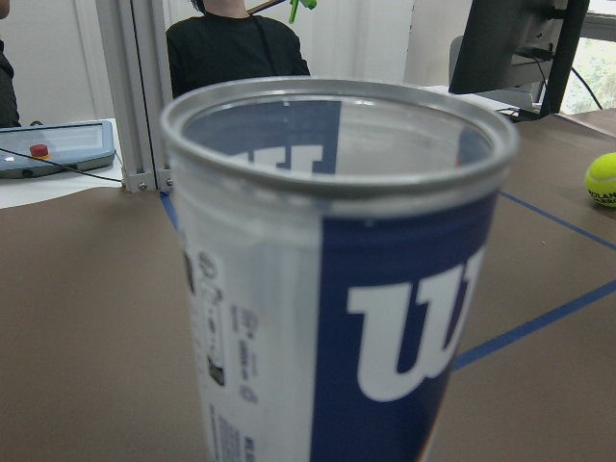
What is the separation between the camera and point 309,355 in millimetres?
86

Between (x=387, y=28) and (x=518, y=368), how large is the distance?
225.9cm

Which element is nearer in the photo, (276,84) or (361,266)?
(361,266)

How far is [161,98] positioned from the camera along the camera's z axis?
0.497 meters

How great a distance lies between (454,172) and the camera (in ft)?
0.243

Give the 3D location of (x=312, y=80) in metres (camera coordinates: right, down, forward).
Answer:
(0.001, -0.045, 0.131)

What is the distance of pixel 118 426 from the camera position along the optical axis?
268mm

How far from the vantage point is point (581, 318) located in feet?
1.215

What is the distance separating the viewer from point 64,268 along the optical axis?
0.406 m

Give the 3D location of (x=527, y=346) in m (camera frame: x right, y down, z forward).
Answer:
(0.168, 0.087, 0.341)

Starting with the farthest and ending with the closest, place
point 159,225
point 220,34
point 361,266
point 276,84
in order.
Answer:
point 220,34 > point 159,225 > point 276,84 > point 361,266

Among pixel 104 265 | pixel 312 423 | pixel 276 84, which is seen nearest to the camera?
pixel 312 423

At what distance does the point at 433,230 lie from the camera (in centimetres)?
8.0

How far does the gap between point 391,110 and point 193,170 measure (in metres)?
0.068

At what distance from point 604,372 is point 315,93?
12.48 inches

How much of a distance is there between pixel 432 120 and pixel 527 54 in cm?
106.4

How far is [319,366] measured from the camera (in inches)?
3.41

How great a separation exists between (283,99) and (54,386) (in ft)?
0.882

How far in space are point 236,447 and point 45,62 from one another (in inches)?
95.14

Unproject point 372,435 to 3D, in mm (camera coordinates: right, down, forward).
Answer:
(14, 45, 98)

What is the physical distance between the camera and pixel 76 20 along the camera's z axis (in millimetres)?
2020

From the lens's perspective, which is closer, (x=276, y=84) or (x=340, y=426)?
(x=340, y=426)

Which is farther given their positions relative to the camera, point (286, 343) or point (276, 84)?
point (276, 84)
